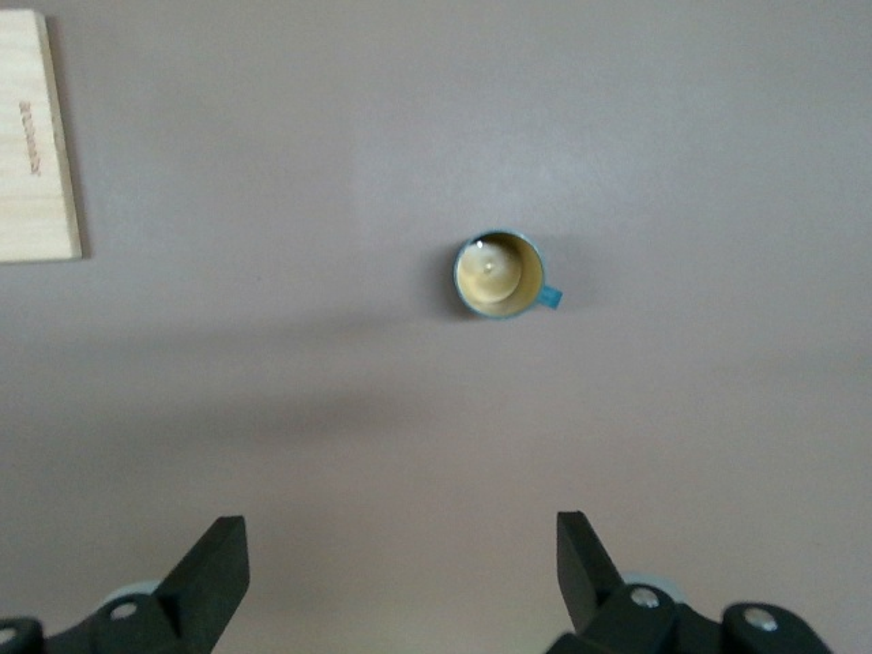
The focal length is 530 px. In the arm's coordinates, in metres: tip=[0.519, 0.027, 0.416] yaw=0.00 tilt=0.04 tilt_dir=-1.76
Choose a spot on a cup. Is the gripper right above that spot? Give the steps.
Cup: pixel (500, 273)
Spot straight below the gripper: (428, 324)
Gap right in the picture ~ 0.078 m
Gap up in the picture ~ 0.055 m
Picture right, in the arm's axes = (cos(yaw), sin(yaw)) = (cos(0.00), sin(0.00)) = (1.000, 0.000)
Picture up, in the arm's axes = (-sin(yaw), cos(yaw)) = (0.000, 1.000)
Move = gap right * picture right + gap up * picture up = 0.078 * (1.000, 0.000) + 0.055 * (0.000, 1.000) = (0.078, 0.055) m
Target = tip + move = (0.519, 0.027) + (0.078, 0.055) = (0.597, 0.082) m
Length of the move = sqrt(0.078**2 + 0.055**2) = 0.095 m
Lined up (within 0.02 m)? 0.095 >= 0.02, so no
